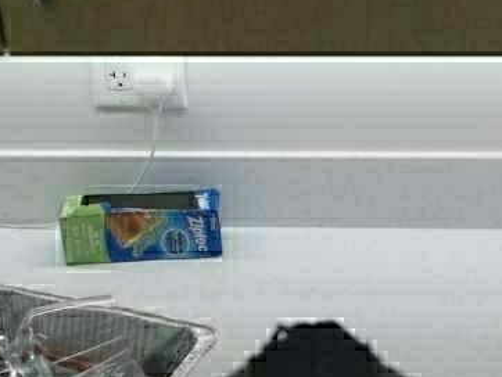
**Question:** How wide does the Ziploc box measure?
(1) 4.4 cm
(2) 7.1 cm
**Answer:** (2) 7.1 cm

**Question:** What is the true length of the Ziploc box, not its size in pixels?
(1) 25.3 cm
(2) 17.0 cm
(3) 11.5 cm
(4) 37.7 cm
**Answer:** (2) 17.0 cm

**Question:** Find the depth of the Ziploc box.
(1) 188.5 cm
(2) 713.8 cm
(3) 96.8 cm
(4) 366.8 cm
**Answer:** (3) 96.8 cm

